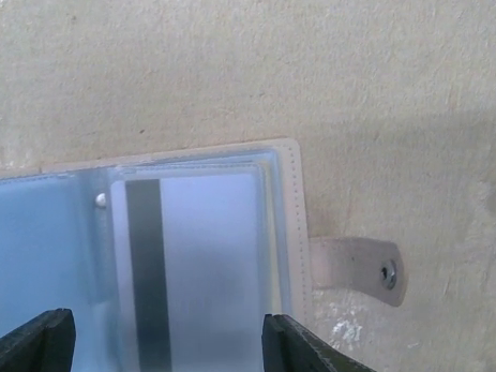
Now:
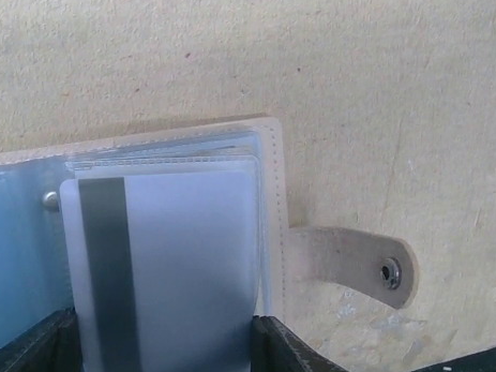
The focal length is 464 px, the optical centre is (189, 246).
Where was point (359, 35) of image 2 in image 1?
[303, 113]
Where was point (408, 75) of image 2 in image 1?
[357, 147]
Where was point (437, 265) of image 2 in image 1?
[401, 330]
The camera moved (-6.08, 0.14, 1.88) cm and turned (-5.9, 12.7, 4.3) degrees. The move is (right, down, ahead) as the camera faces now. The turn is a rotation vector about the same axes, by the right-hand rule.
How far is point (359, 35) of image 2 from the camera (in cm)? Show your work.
Same point in image 1: (303, 113)
Lens distortion: small
Corrected for the turn = (303, 113) rotated by (5.9, -12.7, -4.3) degrees = (188, 59)
Parallax in x = 188 − 359 = -171 px
Pixels from centre = 188 − 189 = -1 px
Depth = (focal length × move right − pixels from centre × move ahead) ÷ parallax = (464 × (-6.08) − (-1) × 1.88) ÷ (-171) = (-2821.12 − (-1.88)) ÷ (-171) = -2819.24 ÷ (-171) = 16.5 cm
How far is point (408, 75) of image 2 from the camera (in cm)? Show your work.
Same point in image 1: (357, 147)
Lens distortion: small
Corrected for the turn = (357, 147) rotated by (5.9, -12.7, -4.3) degrees = (241, 94)
Parallax in x = 241 − 408 = -167 px
Pixels from centre = 241 − 189 = 52 px
Depth = (focal length × move right − pixels from centre × move ahead) ÷ parallax = (464 × (-6.08) − 52 × 1.88) ÷ (-167) = (-2821.12 − 97.76) ÷ (-167) = -2918.88 ÷ (-167) = 17.5 cm
